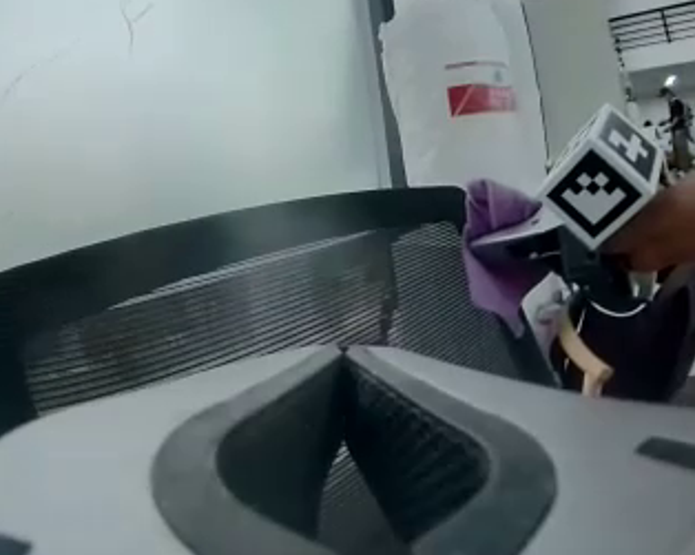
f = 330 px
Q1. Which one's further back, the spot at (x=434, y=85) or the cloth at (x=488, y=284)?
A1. the spot at (x=434, y=85)

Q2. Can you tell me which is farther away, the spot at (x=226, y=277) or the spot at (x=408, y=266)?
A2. the spot at (x=408, y=266)

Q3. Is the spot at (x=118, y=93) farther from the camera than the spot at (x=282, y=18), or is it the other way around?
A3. the spot at (x=282, y=18)

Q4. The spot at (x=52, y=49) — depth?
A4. about 44.7 centimetres

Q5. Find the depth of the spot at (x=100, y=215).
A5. about 61.8 centimetres

